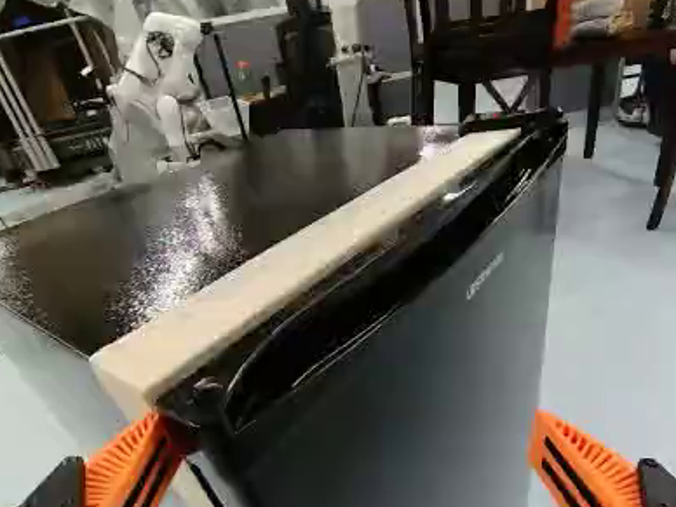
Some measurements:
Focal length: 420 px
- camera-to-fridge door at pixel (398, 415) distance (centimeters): 24.8
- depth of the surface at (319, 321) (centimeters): 20.1
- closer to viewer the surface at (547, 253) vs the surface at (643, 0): surface at (547, 253)
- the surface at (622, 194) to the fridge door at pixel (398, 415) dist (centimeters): 259.1
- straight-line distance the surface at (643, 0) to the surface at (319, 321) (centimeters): 286.9
